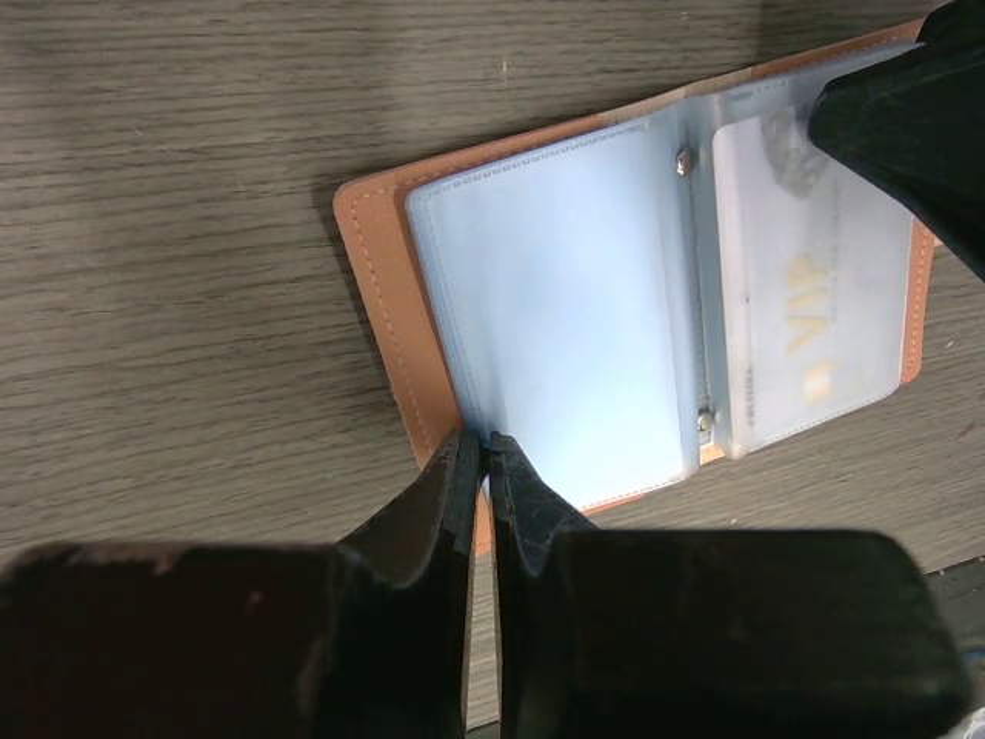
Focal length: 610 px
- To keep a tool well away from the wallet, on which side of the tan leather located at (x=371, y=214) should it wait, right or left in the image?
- Left
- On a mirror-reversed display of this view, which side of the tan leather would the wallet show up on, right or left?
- Left
